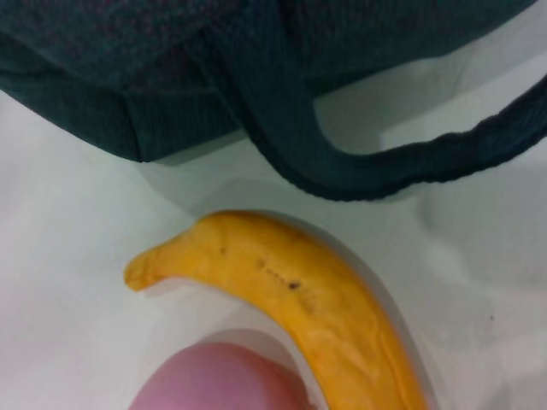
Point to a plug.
The camera can't see the plug from here.
